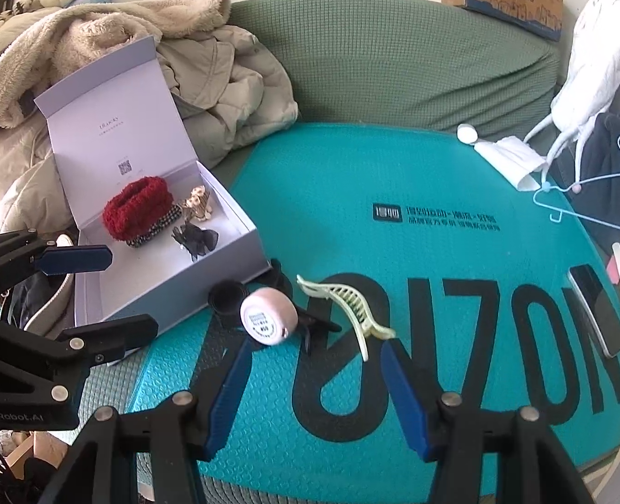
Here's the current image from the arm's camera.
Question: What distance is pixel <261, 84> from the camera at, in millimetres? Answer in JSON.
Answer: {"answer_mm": 505}

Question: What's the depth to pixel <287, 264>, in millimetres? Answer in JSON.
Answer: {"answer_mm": 320}

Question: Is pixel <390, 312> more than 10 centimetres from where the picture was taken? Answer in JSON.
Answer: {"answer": true}

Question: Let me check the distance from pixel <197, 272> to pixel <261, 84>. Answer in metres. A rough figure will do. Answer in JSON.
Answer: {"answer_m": 0.44}

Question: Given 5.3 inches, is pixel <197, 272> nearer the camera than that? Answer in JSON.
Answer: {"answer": false}

